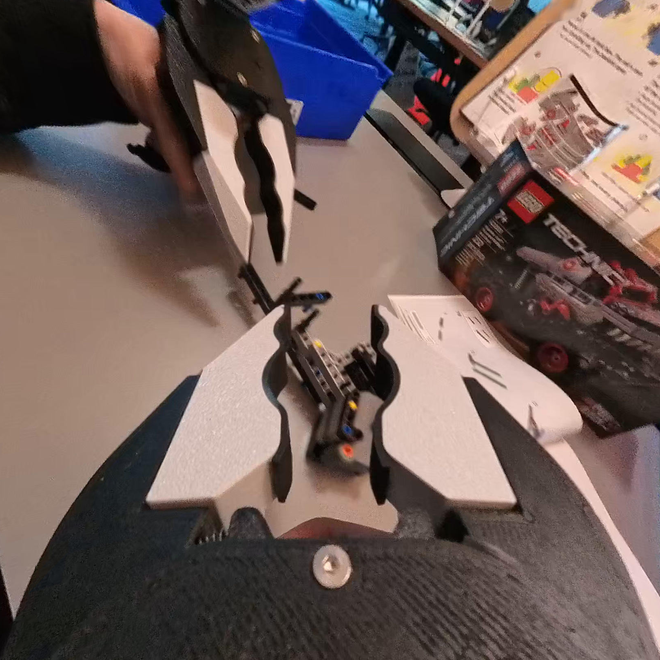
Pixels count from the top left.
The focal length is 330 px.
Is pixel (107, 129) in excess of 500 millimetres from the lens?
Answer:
no
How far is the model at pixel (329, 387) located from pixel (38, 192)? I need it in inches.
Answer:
10.0 inches
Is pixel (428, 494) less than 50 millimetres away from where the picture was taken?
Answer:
no
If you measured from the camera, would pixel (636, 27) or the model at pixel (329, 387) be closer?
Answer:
the model at pixel (329, 387)
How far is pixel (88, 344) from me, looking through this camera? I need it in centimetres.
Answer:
19.7 centimetres
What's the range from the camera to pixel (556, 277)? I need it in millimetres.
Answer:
330 millimetres
